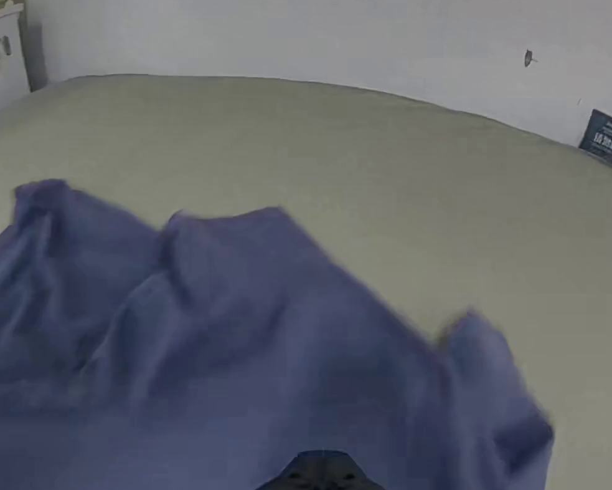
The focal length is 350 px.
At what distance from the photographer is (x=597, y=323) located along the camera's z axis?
251mm

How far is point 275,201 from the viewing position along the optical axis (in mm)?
360

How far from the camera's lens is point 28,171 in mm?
430

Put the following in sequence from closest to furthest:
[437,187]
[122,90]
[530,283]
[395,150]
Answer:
[530,283], [437,187], [395,150], [122,90]

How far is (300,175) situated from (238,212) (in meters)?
0.10

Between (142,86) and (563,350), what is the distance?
3.306ft

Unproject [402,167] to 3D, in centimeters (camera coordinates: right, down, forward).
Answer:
(12.6, -10.5, 45.3)

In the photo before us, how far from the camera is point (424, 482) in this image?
0.519 ft

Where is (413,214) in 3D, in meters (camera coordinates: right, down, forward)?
(0.112, -0.034, 0.361)

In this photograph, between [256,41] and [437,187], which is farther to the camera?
[256,41]

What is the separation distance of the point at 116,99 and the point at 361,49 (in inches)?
23.71

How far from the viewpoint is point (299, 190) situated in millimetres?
382

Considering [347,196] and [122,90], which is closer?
[347,196]

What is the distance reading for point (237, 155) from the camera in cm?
44.9

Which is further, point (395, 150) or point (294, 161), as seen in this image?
point (395, 150)

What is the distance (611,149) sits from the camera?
0.72 metres

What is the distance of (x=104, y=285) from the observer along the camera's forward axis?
0.24 m

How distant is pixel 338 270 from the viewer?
0.916 feet

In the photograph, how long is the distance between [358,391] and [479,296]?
14.4cm

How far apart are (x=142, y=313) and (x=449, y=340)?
21.5 centimetres

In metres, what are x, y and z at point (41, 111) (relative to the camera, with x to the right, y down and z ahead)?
(-0.667, -0.363, 0.706)

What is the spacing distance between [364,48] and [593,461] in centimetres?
92.4

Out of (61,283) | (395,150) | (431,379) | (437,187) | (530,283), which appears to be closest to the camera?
(431,379)
